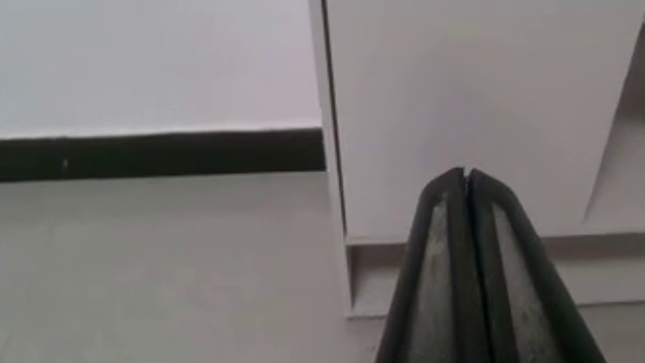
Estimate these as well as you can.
camera depth of the point at column 500, row 129	54.5 cm
the point at column 549, row 208 distance from viewpoint	61.1 cm
camera-nearest of the point at column 109, row 330 and the point at column 348, row 194	the point at column 348, row 194
